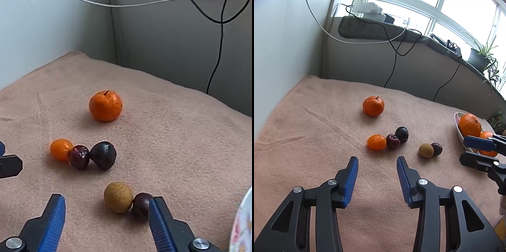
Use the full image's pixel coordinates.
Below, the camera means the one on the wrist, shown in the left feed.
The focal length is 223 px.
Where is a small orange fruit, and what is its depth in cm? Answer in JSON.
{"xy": [61, 150], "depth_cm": 23.2}
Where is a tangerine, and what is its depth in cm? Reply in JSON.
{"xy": [106, 105], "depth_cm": 26.0}
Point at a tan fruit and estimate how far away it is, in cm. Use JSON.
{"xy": [118, 197], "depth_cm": 18.3}
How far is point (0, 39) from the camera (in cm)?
30.9
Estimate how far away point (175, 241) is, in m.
0.079
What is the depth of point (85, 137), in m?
0.263
